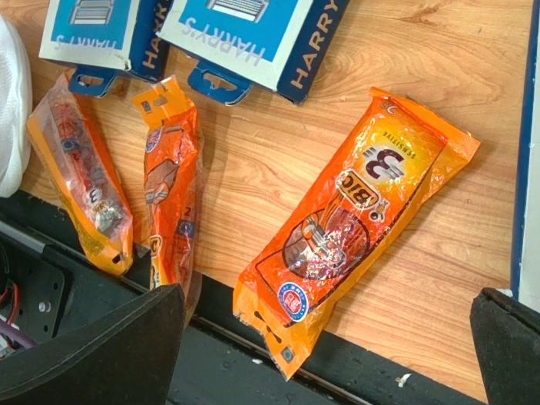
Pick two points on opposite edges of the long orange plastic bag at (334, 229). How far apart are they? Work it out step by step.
Actual size ≈ 17.9 cm
Edge pixels: (254, 327), (431, 112)
Size in pixels = √((431 − 254)² + (327 − 112)²) = 278 px
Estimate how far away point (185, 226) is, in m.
0.355
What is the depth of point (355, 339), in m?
0.310
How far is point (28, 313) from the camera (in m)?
0.454
